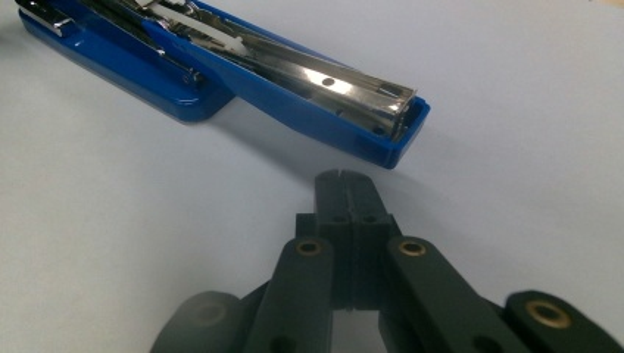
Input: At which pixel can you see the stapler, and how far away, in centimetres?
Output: (x=390, y=138), 9.5 centimetres
